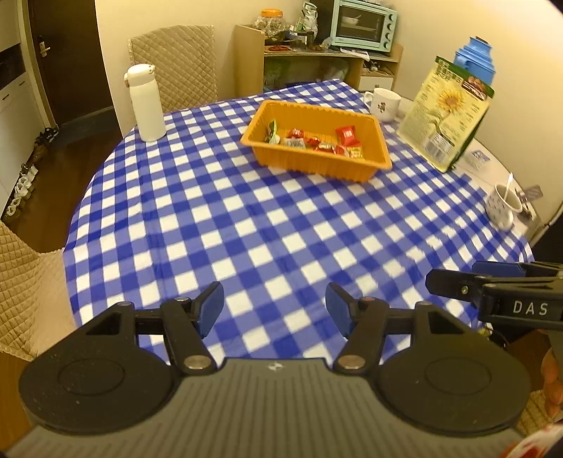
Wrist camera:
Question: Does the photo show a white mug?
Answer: Yes

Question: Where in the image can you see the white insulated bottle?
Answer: x=146, y=102

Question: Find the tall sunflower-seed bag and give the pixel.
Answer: x=447, y=123

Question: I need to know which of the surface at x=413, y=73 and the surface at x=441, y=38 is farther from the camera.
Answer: Farther: the surface at x=413, y=73

